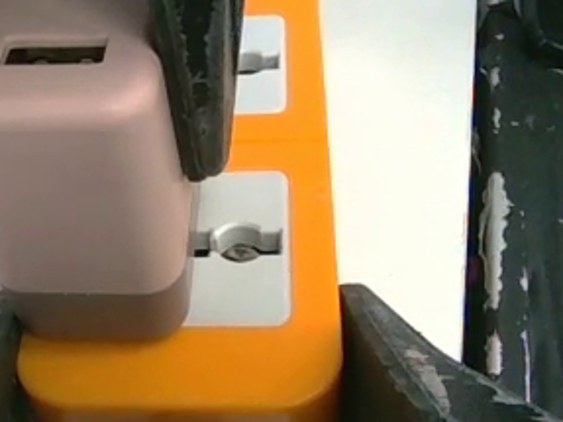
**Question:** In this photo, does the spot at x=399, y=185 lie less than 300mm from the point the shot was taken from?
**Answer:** Yep

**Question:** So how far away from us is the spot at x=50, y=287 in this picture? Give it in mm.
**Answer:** About 112mm

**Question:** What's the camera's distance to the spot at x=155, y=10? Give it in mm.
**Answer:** About 94mm

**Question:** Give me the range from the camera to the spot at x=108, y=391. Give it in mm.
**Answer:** About 119mm

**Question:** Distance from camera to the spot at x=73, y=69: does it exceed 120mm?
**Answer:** Nope

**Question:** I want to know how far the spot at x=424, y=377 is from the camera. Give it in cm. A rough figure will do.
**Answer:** About 10cm

